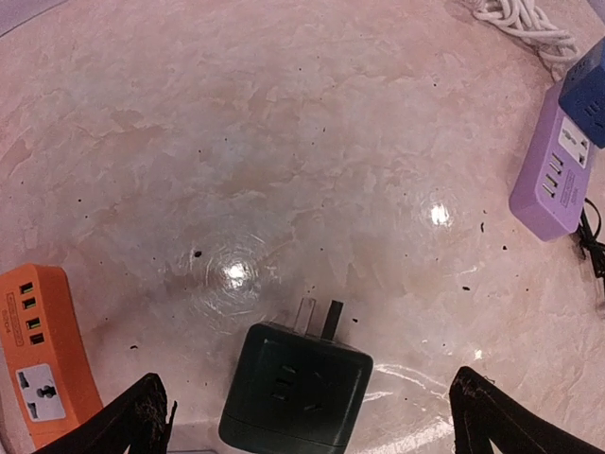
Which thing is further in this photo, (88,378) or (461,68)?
(461,68)

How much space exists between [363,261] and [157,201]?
134 mm

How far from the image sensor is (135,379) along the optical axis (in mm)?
173

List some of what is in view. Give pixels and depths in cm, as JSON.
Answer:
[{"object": "dark green cube plug", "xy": [298, 388], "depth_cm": 12.7}]

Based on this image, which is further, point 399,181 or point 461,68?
point 461,68

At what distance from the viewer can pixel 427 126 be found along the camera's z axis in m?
0.223

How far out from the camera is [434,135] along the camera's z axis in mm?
221

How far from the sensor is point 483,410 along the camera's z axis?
0.072 metres

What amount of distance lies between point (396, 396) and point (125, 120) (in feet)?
0.856

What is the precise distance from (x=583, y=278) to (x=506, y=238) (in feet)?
0.306

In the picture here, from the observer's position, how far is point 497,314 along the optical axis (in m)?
0.195

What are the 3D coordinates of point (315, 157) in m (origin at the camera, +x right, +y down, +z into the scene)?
(0.008, -0.045, 0.211)

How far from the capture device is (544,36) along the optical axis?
22.7cm

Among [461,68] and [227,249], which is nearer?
[227,249]

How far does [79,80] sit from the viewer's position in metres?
0.218

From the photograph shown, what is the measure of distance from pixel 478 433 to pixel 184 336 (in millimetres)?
161

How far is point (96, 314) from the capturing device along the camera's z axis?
0.592ft

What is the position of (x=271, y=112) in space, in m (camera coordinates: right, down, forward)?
(-0.021, -0.078, 0.217)
